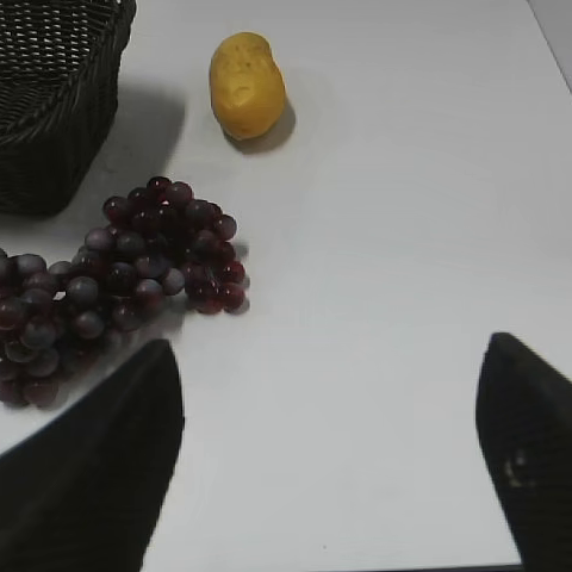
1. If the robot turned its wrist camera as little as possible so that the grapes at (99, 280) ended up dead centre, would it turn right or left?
Left.
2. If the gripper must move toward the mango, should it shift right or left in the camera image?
Left.
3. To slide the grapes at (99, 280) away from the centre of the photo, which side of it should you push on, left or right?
Right.
